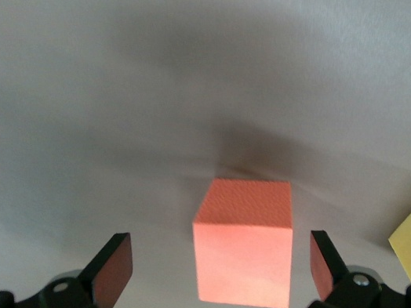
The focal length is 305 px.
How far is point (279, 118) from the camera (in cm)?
21.7
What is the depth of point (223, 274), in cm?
20.1
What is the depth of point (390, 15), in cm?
18.9
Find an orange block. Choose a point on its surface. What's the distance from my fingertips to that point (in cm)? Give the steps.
Where the fingertips would meet: at (220, 236), depth ≈ 16.4 cm
Orange block: at (244, 239), depth ≈ 19.1 cm
Forward = object depth - fingertip depth = 19.1 - 16.4 = 2.7 cm
Right of the fingertips ≈ 1.3 cm
Down from the fingertips ≈ 1.1 cm
Total distance = sqrt(forward^2 + right^2 + down^2) = sqrt(2.7^2 + 1.3^2 + 1.1^2) = 3.2 cm
